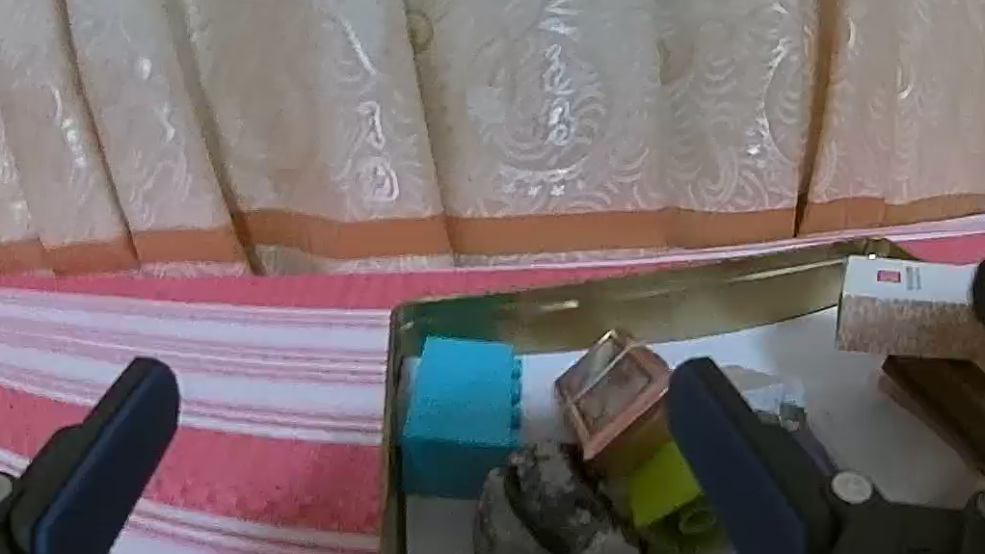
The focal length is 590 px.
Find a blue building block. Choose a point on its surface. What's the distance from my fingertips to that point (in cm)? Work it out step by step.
Where the fingertips would meet: at (419, 348), depth ~ 13.1 cm
Blue building block: at (462, 429), depth ~ 20.1 cm
Forward = object depth - fingertip depth = 20.1 - 13.1 = 7.0 cm
Right of the fingertips ~ 1.5 cm
Down from the fingertips ~ 5.0 cm
Distance = sqrt(forward**2 + right**2 + down**2) = sqrt(7.0**2 + 1.5**2 + 5.0**2) = 8.7 cm
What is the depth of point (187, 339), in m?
0.341
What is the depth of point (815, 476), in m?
0.062
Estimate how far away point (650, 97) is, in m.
0.363
